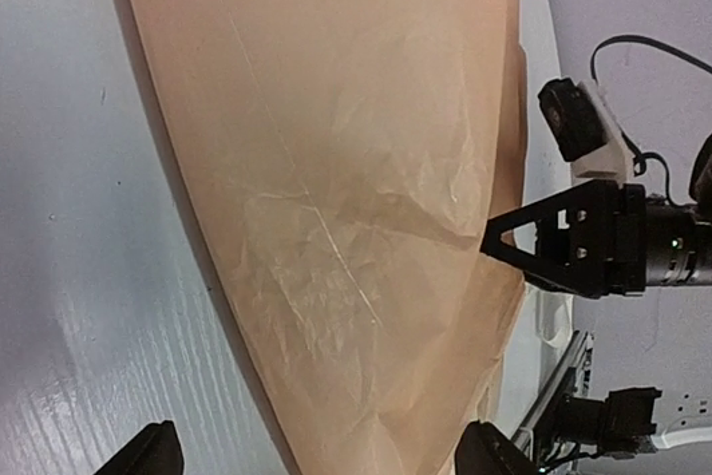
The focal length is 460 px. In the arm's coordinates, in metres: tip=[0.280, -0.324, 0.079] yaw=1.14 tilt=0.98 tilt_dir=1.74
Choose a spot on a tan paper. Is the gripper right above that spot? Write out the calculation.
Tan paper: at (325, 39)
Where the gripper would land: (153, 374)
Offset right in the picture ≈ 0.038 m
Offset up in the picture ≈ 0.113 m
Picture right, in the arm's axes = (cos(yaw), sin(yaw)) = (cos(1.14), sin(1.14)) = (0.418, 0.909)
Picture up, in the arm's axes = (-sin(yaw), cos(yaw)) = (-0.909, 0.418)
Move = offset right × picture right + offset up × picture up = 0.038 × (0.418, 0.909) + 0.113 × (-0.909, 0.418) = (-0.087, 0.082) m
Target = tip + move = (0.280, -0.324) + (-0.087, 0.082) = (0.193, -0.242) m
Length of the move = √((-0.087)² + 0.082²) = 0.120 m
Lined up (within 0.02 m)? 0.120 ≥ 0.02, so no
